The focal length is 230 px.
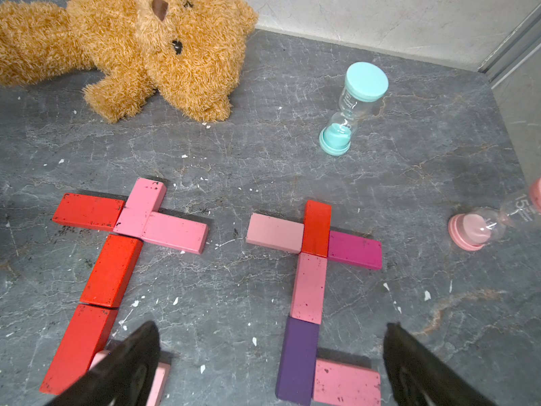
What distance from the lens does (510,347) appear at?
23.7cm

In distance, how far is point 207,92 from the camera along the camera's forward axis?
0.885ft

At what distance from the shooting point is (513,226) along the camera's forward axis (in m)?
0.224

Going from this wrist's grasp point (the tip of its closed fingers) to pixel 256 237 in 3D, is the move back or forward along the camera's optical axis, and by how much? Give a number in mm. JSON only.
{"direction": "forward", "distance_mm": 147}

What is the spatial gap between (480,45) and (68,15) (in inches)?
25.18

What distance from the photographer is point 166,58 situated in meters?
0.249

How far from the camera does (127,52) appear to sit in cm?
27.0

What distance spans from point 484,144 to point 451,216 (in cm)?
14.6

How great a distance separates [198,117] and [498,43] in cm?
54.4

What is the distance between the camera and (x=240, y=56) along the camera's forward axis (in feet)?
0.905

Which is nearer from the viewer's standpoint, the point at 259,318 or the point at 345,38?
the point at 259,318

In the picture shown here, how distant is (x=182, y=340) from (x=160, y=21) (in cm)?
29.1

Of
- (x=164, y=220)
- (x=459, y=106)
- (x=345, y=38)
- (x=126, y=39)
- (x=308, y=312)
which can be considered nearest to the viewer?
(x=308, y=312)

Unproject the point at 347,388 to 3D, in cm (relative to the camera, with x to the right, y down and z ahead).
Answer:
(6.9, 15.3, 19.9)

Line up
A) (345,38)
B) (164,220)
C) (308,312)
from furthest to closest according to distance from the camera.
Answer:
(345,38) > (164,220) > (308,312)

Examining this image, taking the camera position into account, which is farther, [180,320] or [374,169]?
[374,169]

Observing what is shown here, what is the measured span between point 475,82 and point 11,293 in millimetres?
691

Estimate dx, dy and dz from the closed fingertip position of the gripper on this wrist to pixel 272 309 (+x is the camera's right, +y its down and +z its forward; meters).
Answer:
(-0.001, 0.050, 0.136)

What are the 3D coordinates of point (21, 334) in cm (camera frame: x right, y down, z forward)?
(-22.1, 10.9, 20.5)

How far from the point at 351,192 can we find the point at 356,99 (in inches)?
4.14

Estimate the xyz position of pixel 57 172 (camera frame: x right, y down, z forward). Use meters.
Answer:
(-0.243, -0.032, 0.264)

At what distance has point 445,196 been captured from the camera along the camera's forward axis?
11.86 inches

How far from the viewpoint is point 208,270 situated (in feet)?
0.785

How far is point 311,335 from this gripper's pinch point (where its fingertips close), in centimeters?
13.8

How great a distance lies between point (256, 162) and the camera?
0.963 ft

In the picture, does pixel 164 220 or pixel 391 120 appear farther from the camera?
pixel 391 120

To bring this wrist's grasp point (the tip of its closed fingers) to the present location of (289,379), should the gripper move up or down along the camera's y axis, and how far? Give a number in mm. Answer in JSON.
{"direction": "down", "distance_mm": 92}
